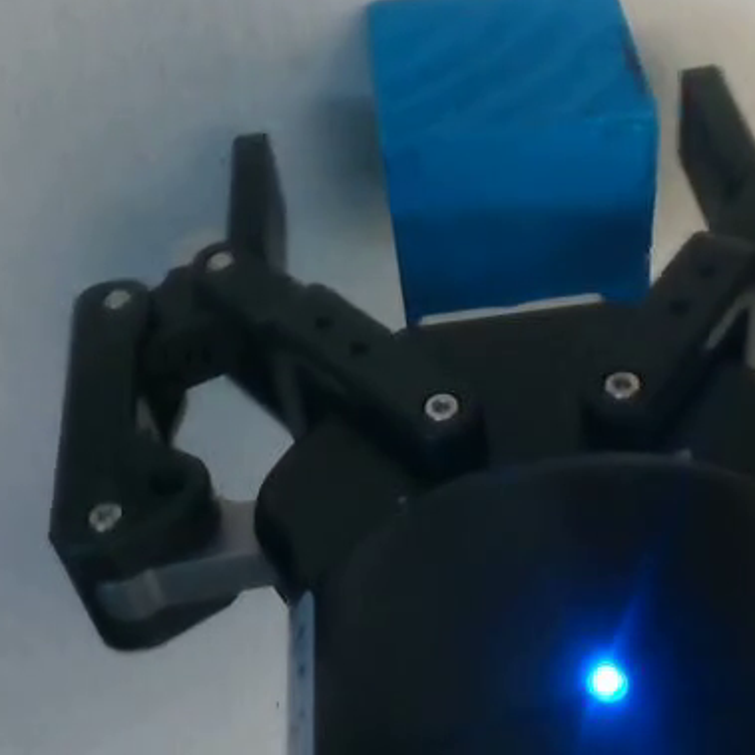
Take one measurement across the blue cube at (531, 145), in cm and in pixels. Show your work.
Actual size ≈ 4.9 cm
Opposite edges: (385, 164), (658, 129)
Size in pixels = √((658 − 385)² + (164 − 129)²) = 275 px
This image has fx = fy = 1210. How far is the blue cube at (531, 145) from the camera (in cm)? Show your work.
Distance from the camera = focal length × actual size ÷ size in pixels = 1210 × 4.9 ÷ 275 = 21.6 cm
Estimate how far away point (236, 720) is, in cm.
46.4
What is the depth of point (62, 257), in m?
0.301
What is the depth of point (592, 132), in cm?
21.6
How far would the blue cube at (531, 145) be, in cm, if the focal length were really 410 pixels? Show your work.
Distance from the camera = focal length × actual size ÷ size in pixels = 410 × 4.9 ÷ 275 = 7.3 cm
